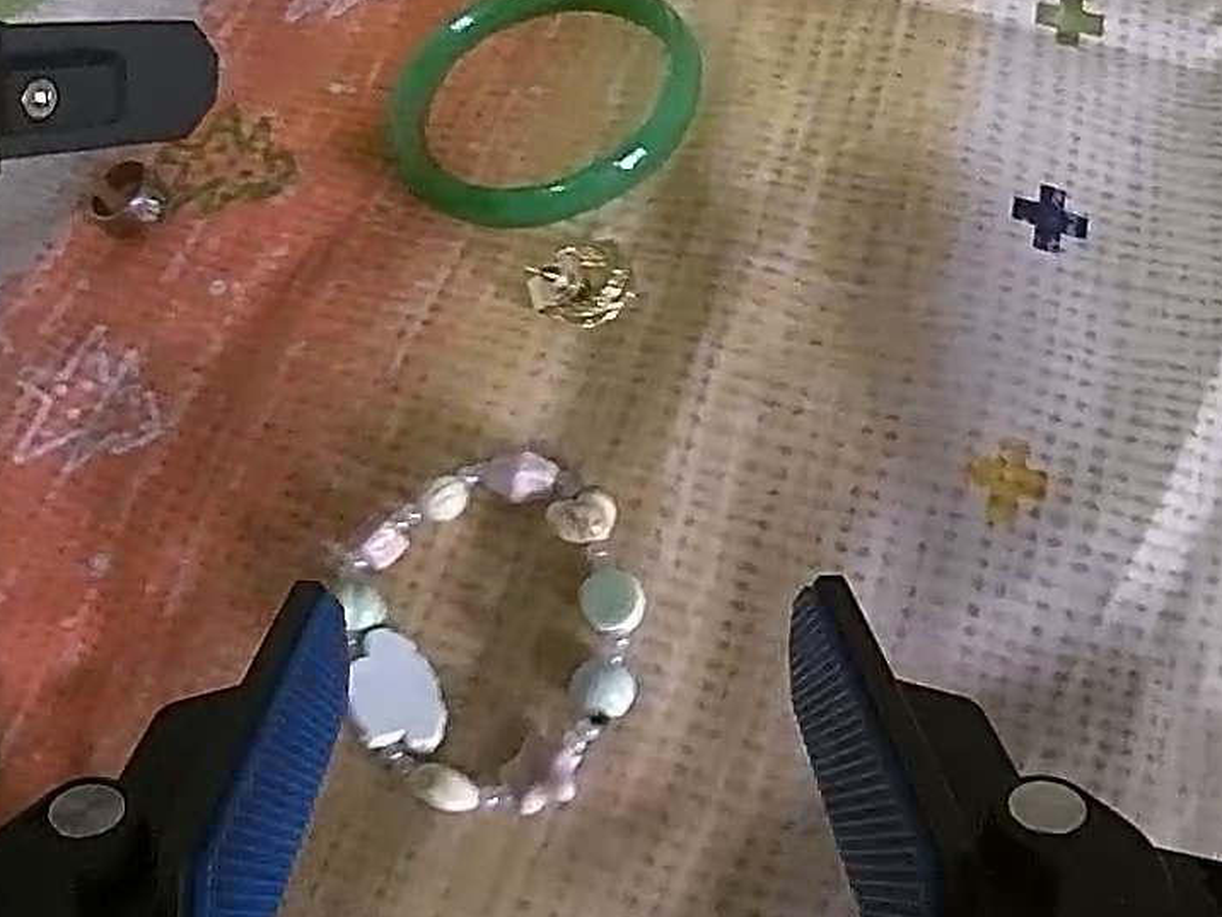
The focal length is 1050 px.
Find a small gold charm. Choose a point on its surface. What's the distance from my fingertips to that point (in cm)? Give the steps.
Where the fingertips would meet: pixel (592, 650), depth ≈ 12.9 cm
Small gold charm: pixel (584, 284), depth ≈ 21.5 cm
Forward = object depth - fingertip depth = 21.5 - 12.9 = 8.6 cm
Right of the fingertips ≈ -0.1 cm
Down from the fingertips ≈ -5.2 cm
Total distance = sqrt(forward^2 + right^2 + down^2) = sqrt(8.6^2 + (-0.1)^2 + (-5.2)^2) = 10.1 cm
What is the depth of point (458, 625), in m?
0.185
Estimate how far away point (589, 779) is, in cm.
16.8
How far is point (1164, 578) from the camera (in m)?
0.164
